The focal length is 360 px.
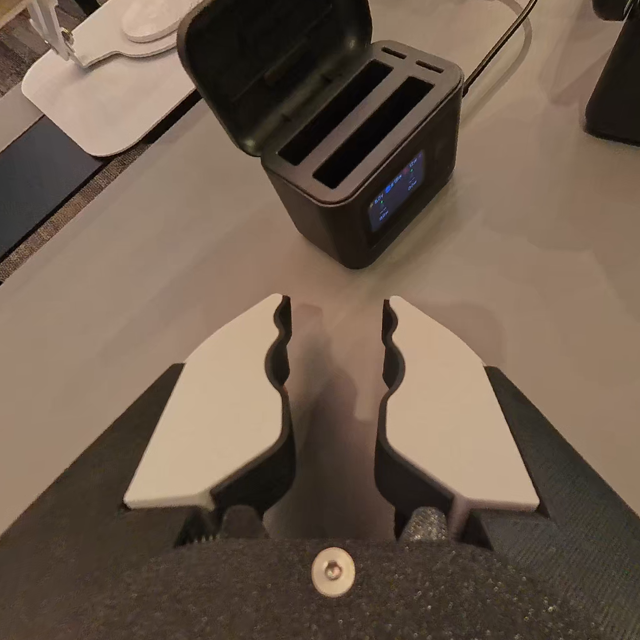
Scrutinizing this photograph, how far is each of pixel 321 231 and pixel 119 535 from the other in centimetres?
11.9

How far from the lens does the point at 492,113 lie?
0.586 feet

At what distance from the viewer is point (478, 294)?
14.8 cm

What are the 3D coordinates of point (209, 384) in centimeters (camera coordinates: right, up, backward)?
(-2.6, -1.5, -8.7)

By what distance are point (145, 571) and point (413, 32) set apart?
0.908ft

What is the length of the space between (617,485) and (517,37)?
224mm

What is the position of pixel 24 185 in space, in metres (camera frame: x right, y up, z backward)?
(-0.202, 0.093, -0.260)

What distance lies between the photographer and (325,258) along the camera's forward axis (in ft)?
0.57

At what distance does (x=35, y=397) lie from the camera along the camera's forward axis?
191 mm

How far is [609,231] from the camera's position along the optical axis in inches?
5.59

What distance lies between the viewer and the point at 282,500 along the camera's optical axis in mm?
140

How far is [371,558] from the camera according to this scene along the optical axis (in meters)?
0.05

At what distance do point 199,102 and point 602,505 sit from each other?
285mm

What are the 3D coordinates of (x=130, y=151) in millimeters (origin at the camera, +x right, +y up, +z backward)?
(-125, 112, -247)

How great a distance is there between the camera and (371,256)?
0.16 metres

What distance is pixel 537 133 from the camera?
167mm

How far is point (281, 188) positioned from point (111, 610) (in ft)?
0.43

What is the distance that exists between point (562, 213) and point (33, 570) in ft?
0.64
